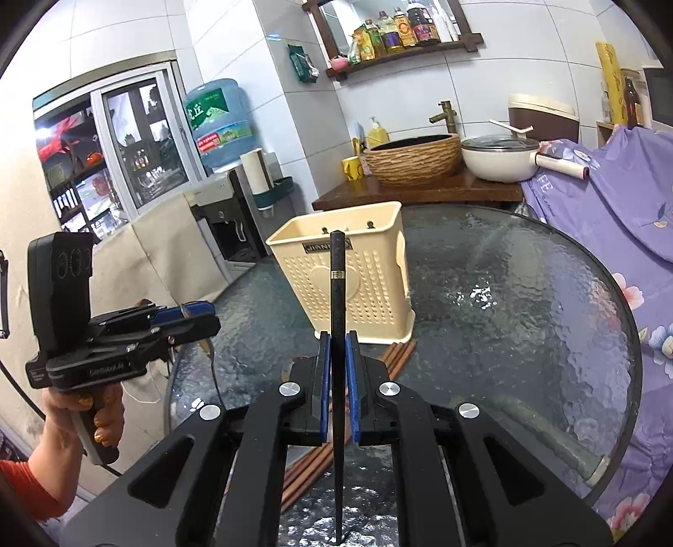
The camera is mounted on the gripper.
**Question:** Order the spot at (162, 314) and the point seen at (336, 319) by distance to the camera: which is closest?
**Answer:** the point seen at (336, 319)

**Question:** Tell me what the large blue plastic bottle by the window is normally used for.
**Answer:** It is normally used to hold drinking water for a dispenser.

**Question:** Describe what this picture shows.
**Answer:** A gripper reaches over a round glass table holding a cream plastic basket and some brown sticks, while a hand holds another gripper device at the left in a white-tiled room with a basin and a pan on a wooden counter.

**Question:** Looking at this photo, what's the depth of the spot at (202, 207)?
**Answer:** 42.5 in

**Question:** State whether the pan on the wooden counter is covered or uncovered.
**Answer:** Covered with a lid

